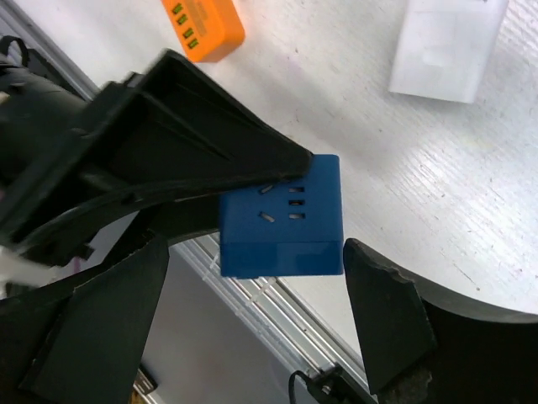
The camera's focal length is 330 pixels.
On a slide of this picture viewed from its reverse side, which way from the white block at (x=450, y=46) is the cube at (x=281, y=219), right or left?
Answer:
Right
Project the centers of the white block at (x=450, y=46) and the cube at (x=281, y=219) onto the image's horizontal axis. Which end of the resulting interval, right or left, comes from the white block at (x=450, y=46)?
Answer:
Right
